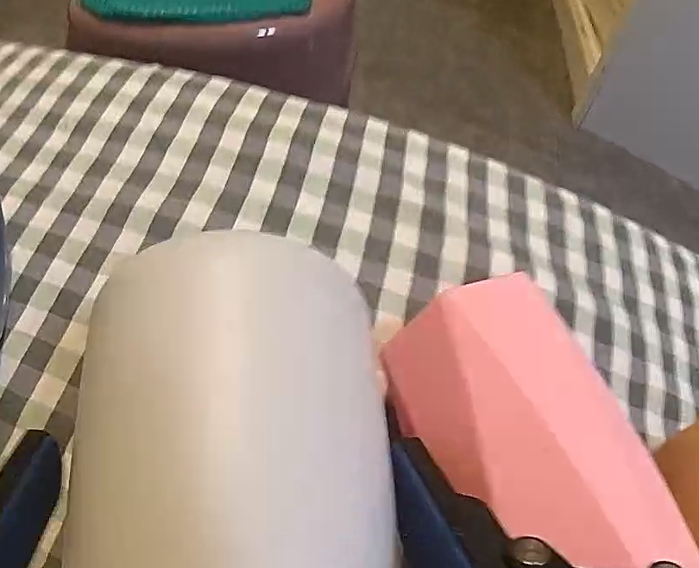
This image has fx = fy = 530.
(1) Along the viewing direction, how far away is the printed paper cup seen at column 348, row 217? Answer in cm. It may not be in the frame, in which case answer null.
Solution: null
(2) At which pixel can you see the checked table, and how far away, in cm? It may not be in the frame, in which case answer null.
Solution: column 526, row 237, 20.7 centimeters
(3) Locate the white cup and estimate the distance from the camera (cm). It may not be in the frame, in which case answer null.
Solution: column 234, row 495, 7.6 centimeters
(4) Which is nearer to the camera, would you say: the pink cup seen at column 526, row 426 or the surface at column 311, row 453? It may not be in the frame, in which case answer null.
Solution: surface at column 311, row 453
